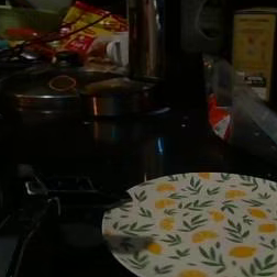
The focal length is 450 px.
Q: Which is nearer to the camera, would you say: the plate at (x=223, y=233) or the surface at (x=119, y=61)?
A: The plate at (x=223, y=233), I think.
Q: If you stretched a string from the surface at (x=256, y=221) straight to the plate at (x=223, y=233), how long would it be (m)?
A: ~0.035 m
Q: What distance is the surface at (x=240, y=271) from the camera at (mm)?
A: Depth: 298 mm.
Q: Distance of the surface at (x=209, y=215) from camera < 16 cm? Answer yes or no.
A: no
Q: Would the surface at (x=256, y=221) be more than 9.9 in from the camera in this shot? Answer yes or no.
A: yes
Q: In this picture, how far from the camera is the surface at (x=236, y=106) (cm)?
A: Around 53.7 cm.
